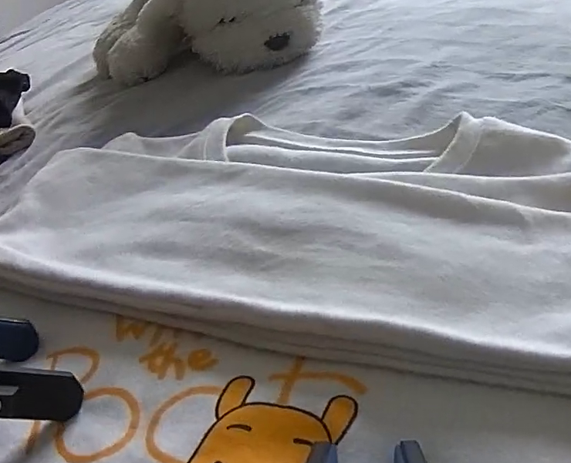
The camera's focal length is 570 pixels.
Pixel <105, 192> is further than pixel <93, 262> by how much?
52 millimetres behind.
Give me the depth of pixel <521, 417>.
It's 150 millimetres away.
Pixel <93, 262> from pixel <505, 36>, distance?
371 millimetres or so.
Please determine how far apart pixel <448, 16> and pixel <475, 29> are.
roughly 58 millimetres
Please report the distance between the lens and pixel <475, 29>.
Close to 463 millimetres.
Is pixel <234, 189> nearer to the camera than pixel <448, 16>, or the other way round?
pixel <234, 189>
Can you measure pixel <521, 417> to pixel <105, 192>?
Just about 245 millimetres.
